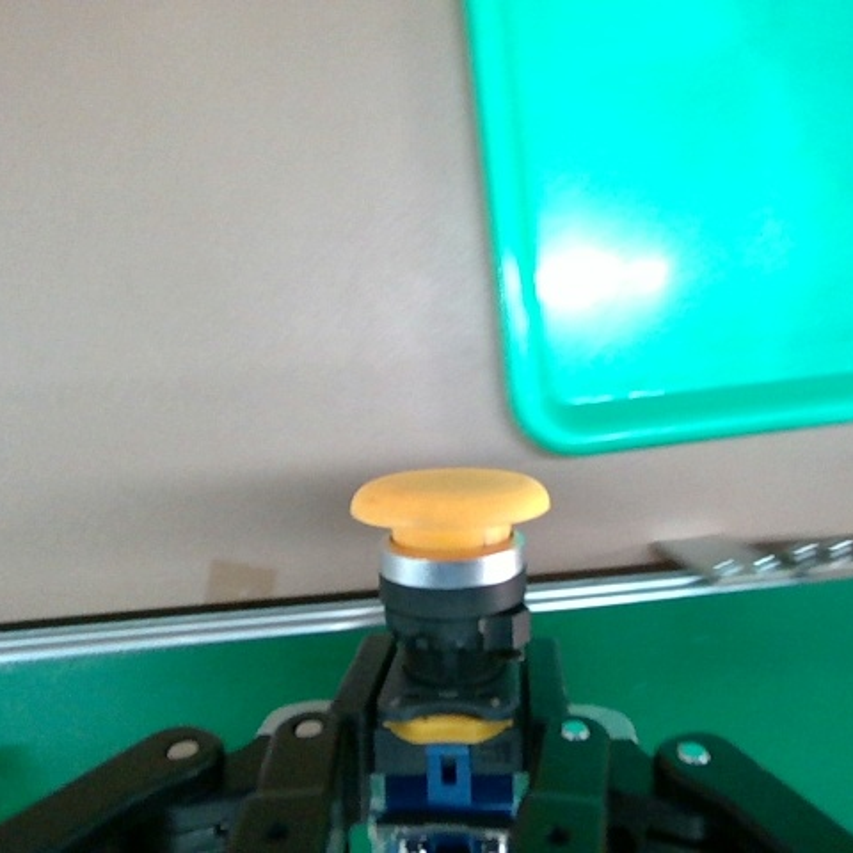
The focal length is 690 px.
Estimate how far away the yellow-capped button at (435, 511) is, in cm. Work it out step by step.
Actual size ≈ 4.0 cm
Opposite edges: (350, 511), (546, 511)
Size in pixels = 546 − 350 = 196 px
Depth = focal length × actual size ÷ size in pixels = 690 × 4.0 ÷ 196 = 14.1 cm
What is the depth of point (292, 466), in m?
0.306
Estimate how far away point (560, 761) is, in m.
0.108
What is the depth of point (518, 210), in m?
0.288
